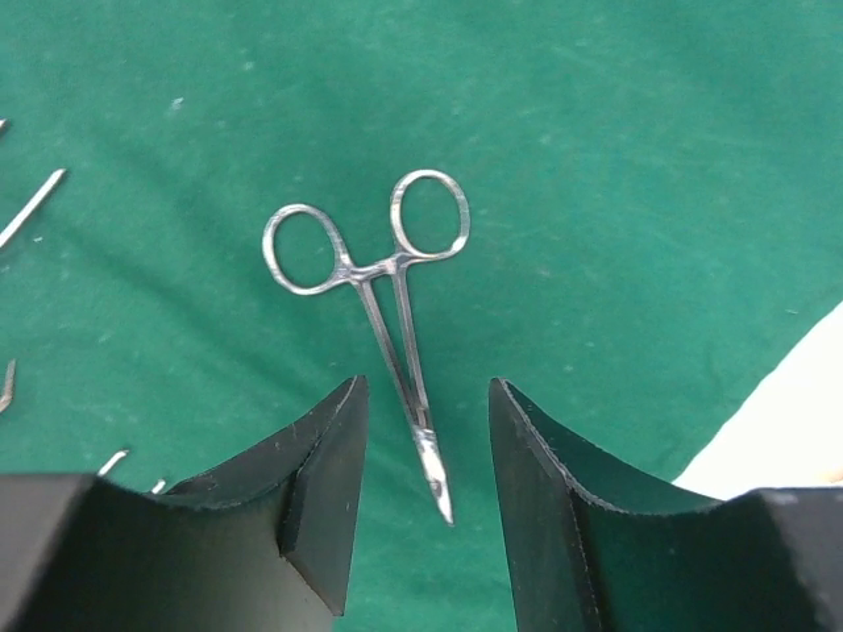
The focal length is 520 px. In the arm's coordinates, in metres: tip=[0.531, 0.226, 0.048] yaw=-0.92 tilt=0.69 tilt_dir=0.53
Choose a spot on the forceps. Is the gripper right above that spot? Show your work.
Forceps: pixel (420, 419)
Where the gripper would land: (420, 363)
Offset right in the picture ~ 0.000 m
Offset up in the picture ~ -0.020 m
Picture right, in the arm's axes = (cos(yaw), sin(yaw)) = (cos(-0.92), sin(-0.92)) = (0.606, -0.796)
Picture up, in the arm's axes = (-sin(yaw), cos(yaw)) = (0.796, 0.606)
Move = offset right * picture right + offset up * picture up = 0.000 * (0.606, -0.796) + (-0.020) * (0.796, 0.606) = (-0.016, -0.012) m
New position = tip + move = (0.531, 0.226) + (-0.016, -0.012) = (0.515, 0.214) m
Distance to move = sqrt((-0.016)**2 + (-0.012)**2) = 0.02000 m
Lined up (within 0.02 m)? 0.02000 >= 0.02, so no
